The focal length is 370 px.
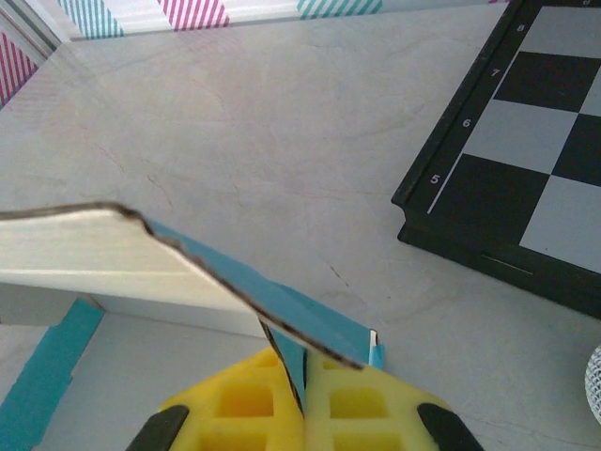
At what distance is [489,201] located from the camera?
0.558 ft

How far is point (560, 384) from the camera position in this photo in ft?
0.53

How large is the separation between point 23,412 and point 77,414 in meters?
0.03

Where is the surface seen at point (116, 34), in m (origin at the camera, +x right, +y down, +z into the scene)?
(-0.245, -0.264, 0.500)

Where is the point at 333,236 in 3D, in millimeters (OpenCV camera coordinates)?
(24, 6, 233)

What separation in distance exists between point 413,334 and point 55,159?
389 mm

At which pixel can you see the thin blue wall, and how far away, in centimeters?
(299,362), 7.8 centimeters

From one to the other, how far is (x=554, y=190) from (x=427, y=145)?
62mm

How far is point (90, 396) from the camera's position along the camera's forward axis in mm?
229

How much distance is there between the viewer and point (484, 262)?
182mm

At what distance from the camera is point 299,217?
24.9 centimetres

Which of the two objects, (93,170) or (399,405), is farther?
(93,170)

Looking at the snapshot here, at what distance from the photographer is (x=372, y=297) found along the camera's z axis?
8.10 inches

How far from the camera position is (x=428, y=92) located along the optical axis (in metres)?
0.27

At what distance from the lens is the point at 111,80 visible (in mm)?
434

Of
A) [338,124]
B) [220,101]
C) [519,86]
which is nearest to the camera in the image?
[519,86]

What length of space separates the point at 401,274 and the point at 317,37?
25.2 cm
